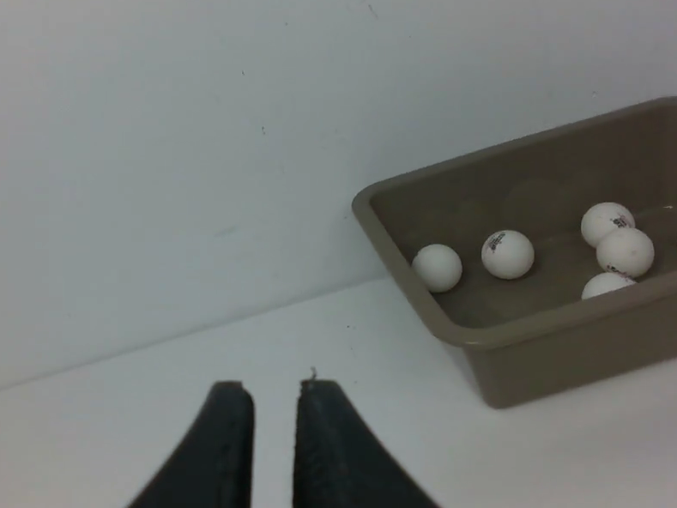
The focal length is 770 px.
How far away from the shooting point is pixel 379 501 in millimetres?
83

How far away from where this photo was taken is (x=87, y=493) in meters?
0.525

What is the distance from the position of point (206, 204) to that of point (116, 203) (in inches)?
2.81

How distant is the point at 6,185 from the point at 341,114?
0.262 metres

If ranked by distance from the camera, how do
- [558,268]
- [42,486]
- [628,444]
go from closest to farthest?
[628,444] < [42,486] < [558,268]

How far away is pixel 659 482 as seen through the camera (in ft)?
1.530

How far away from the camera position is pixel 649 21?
64.2cm

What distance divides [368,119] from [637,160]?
235 mm

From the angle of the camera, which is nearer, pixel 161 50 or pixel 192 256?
pixel 161 50

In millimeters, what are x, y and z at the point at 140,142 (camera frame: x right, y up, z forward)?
(-150, 85, 574)

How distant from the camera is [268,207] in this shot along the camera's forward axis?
63.1 centimetres

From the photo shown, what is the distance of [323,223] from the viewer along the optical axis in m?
0.653

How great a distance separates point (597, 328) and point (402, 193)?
0.660ft

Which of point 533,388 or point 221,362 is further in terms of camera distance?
point 221,362

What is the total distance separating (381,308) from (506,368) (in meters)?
0.172

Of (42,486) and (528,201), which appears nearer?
(42,486)

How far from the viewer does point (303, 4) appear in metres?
0.556

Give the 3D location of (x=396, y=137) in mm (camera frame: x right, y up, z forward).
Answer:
(47, 94, 632)

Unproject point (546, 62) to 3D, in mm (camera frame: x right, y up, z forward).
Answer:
(163, 152, 636)

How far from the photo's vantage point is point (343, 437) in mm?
97

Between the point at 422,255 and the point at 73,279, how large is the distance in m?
0.285

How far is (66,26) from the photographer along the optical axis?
51.8 cm

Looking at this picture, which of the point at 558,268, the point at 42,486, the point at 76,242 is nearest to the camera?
the point at 42,486
